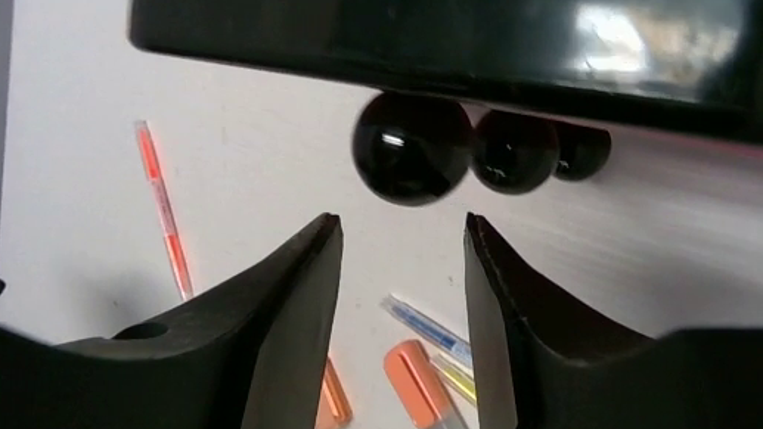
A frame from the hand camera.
**how much do we shift the wrist sideways to center the fingers on the blue pen
Measure in m. Use signs: + is right.**
+0.001

**The black knob at (x=412, y=140), left or right of the fingertips, and how much? Measure in m. Use signs: + is right.**
+0.003

**0.04 m forward along the gripper axis — would that still leave it short of the blue pen?**
yep

**How far must the end effector move forward until its tips are level with the orange marker at (x=428, y=403)? Measure in m.**
0.015

**The black knob at (x=412, y=140) — depth? Measure in m.**
0.133

